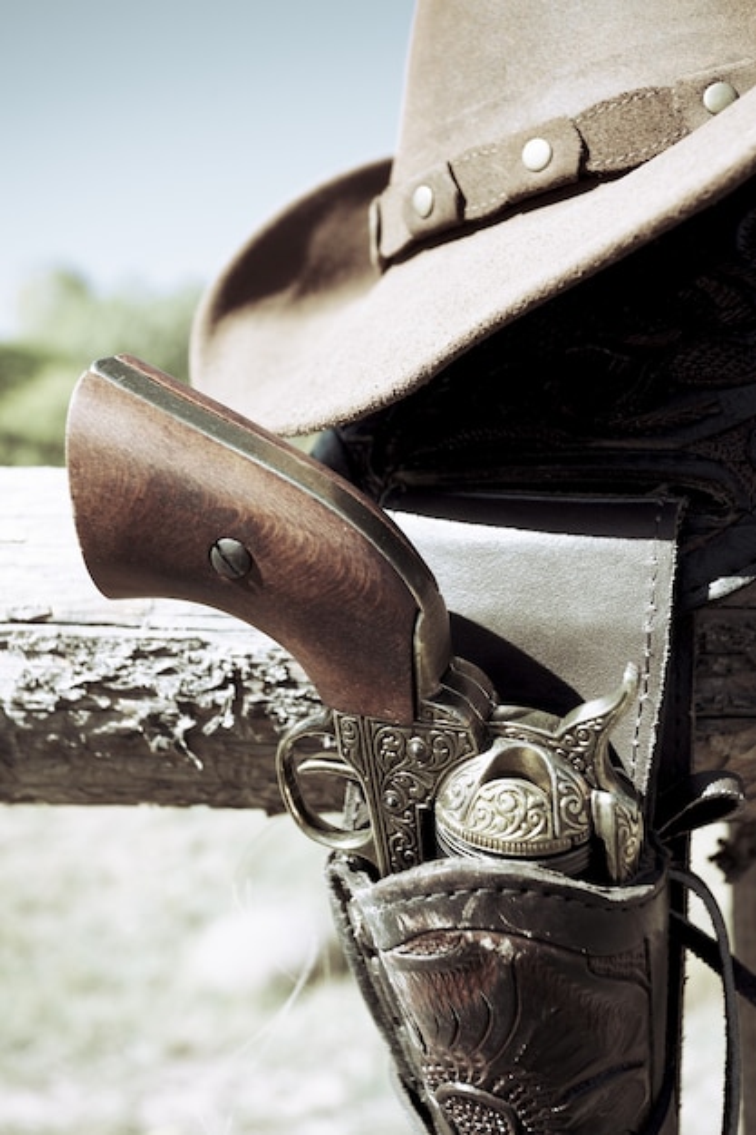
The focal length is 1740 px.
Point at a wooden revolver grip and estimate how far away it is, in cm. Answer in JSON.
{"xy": [252, 537], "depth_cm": 38.7}
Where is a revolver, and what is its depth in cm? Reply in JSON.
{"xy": [345, 639], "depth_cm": 39.3}
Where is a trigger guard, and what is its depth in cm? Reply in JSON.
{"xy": [298, 795], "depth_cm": 41.5}
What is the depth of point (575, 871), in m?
0.381
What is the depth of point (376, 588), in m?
0.385
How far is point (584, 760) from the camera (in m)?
0.380
